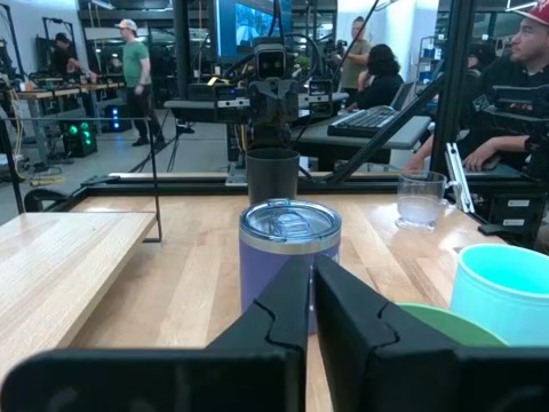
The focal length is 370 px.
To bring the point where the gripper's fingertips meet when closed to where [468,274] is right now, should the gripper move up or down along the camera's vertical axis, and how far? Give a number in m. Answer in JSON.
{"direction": "down", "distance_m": 0.034}

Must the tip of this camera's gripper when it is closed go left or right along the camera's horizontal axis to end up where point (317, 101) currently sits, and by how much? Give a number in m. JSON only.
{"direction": "right", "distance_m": 0.056}

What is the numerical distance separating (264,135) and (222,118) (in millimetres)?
77

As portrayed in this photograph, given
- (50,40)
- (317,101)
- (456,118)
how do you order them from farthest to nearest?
(50,40) → (456,118) → (317,101)

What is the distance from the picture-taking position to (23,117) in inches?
161.80

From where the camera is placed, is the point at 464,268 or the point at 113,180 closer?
the point at 464,268

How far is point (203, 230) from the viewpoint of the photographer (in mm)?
591

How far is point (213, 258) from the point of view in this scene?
0.50 metres

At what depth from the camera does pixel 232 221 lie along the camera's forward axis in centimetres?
62.7

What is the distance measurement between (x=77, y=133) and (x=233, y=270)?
5.12 meters

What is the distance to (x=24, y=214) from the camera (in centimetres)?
52.8

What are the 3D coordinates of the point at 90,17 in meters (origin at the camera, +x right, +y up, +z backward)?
(-2.087, 2.139, -4.203)

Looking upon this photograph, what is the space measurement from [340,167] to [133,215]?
42.0 cm

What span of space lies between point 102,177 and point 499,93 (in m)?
0.98

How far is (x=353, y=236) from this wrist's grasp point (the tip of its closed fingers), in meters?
0.48

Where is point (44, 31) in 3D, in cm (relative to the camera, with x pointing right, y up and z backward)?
(-270.4, 204.7, -433.4)

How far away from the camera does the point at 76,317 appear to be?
0.31m

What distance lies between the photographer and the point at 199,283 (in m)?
0.44

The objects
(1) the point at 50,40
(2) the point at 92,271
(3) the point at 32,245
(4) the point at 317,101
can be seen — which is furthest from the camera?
(1) the point at 50,40

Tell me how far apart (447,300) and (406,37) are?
416.5 cm

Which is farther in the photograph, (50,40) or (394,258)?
(50,40)

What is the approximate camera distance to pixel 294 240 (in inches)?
12.59

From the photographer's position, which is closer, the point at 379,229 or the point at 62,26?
the point at 379,229

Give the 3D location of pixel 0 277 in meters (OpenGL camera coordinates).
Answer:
(-0.273, -0.071, -0.365)

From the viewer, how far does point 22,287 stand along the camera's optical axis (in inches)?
13.71

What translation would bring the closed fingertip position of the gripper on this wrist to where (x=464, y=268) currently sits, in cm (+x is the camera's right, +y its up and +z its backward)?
(14.3, -3.0, -18.6)

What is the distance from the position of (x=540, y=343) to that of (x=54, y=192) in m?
0.73
